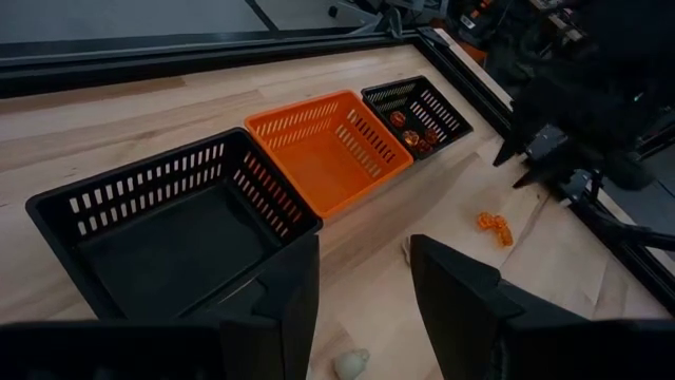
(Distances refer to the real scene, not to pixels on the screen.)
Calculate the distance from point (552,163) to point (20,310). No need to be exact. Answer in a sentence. Point (20,310) lies at a distance from point (552,163) of about 46 cm.
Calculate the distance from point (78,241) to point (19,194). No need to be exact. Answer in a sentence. Point (19,194) lies at a distance from point (78,241) of about 6 cm.
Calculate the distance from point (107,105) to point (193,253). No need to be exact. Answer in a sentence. Point (193,253) lies at a distance from point (107,105) of about 17 cm.
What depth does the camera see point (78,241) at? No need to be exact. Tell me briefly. Measured from the camera, point (78,241) is 24 cm away.
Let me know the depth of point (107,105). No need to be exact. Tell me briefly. Point (107,105) sits 31 cm from the camera.
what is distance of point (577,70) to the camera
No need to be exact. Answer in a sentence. Relative to the camera, point (577,70) sits at a depth of 31 cm.
